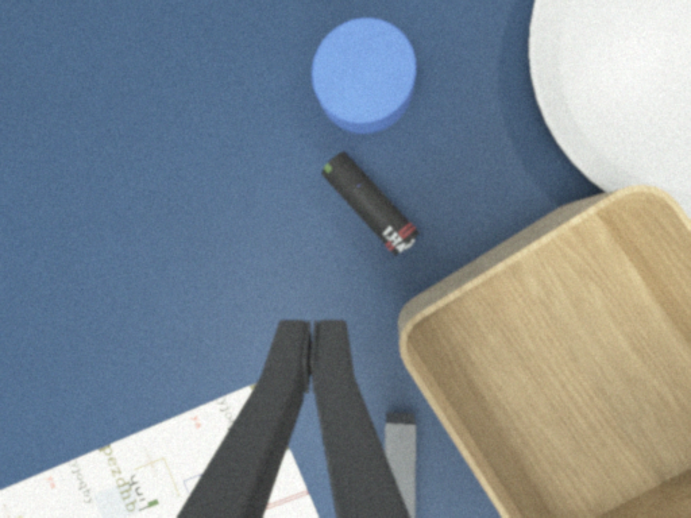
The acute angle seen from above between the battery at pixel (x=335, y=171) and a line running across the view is 48°.
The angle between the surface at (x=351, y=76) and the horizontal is 0°.
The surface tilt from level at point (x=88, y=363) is 0°.
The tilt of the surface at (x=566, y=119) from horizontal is 30°.
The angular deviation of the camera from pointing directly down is 7°.
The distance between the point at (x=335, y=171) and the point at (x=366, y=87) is 5 centimetres.
